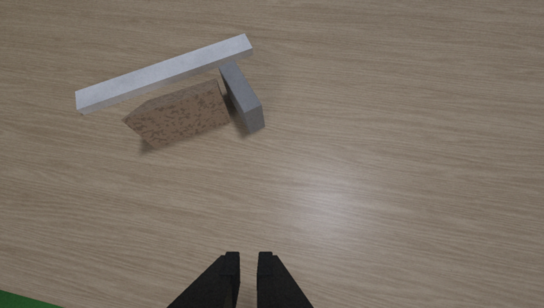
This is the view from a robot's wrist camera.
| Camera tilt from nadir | 24 deg |
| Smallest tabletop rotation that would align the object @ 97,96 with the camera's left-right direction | 23 deg |
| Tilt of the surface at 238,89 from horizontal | 0 deg |
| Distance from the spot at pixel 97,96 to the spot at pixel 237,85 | 17.8 cm |
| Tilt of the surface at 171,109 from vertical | 0 deg |
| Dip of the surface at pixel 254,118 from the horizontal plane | 90 deg |
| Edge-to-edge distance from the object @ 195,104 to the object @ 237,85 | 0.6 cm |
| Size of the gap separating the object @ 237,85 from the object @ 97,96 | 4.2 cm |
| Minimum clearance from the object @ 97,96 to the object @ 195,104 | 1.2 cm |
